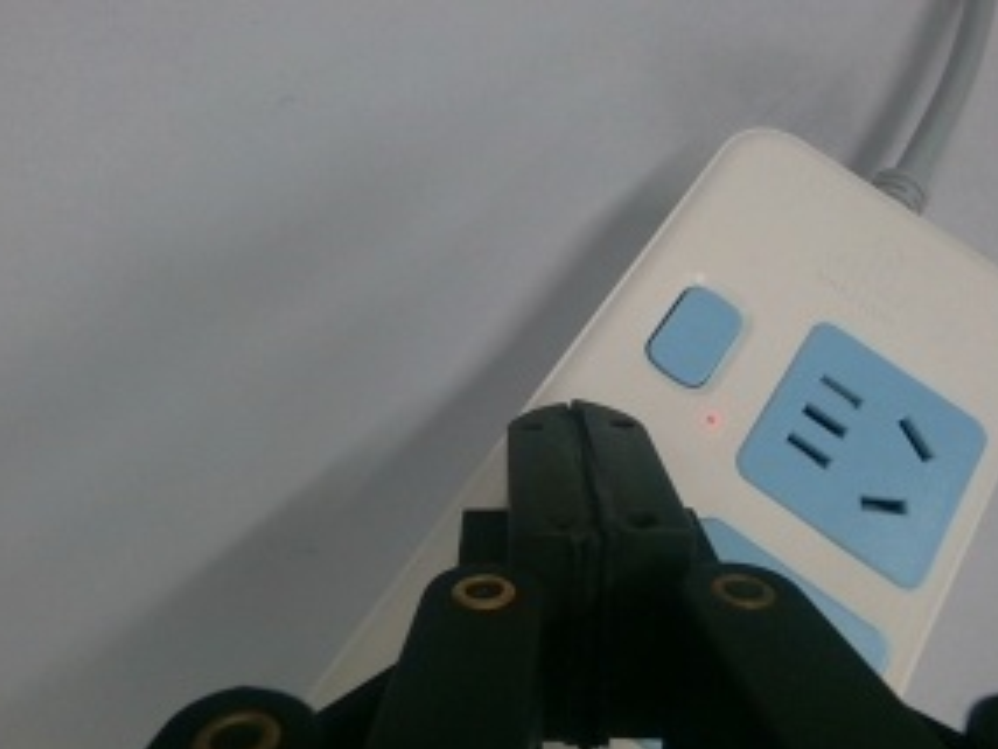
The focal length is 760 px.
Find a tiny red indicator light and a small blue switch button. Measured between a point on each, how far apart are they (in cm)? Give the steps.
Tiny red indicator light: pixel (712, 421), depth ≈ 12.1 cm
Small blue switch button: pixel (691, 334), depth ≈ 12.5 cm
Gap across the image ≈ 1.5 cm
Depth gap = 12.5 − 12.1 = 0.4 cm
Straight-line distance = √(gap across the image² + depth gap²) = √(1.5² + 0.4²) = 1.6 cm
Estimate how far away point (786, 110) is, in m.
0.185
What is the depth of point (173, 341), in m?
0.145
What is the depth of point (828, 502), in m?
0.119
